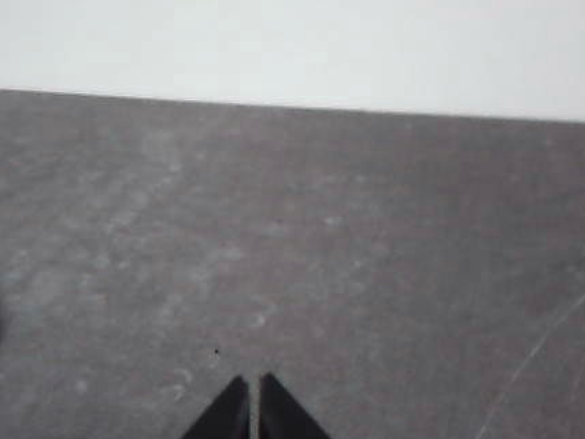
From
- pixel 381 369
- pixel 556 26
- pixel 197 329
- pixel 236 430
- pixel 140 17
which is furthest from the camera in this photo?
pixel 140 17

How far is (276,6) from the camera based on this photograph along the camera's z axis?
68.7 centimetres

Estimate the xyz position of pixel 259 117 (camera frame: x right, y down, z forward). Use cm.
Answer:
(-3.7, -11.5, 69.9)

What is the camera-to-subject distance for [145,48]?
0.725m

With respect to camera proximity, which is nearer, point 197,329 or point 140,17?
point 197,329

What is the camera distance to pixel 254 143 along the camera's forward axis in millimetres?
628

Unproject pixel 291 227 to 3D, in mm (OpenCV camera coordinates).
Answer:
(-1, 6, 469)

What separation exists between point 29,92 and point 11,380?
1.812 ft

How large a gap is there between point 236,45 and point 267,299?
1.358ft

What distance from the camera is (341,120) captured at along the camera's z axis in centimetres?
69.4

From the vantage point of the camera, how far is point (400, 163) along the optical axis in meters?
0.586

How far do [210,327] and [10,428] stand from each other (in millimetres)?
118

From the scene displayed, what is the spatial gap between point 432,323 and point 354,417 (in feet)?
0.311

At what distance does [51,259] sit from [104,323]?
9.1 cm

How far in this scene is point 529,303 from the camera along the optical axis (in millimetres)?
390

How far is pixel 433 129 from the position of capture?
2.202 ft

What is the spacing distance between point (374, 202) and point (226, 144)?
184 millimetres

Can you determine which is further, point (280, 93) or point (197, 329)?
point (280, 93)

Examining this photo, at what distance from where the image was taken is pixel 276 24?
0.695m

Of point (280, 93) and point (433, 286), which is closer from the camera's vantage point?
point (433, 286)

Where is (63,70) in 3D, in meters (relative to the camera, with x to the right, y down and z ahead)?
(-0.280, -0.182, 0.750)

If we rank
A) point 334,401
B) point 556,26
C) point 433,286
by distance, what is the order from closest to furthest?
1. point 334,401
2. point 433,286
3. point 556,26

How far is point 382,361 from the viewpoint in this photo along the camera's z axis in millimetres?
334
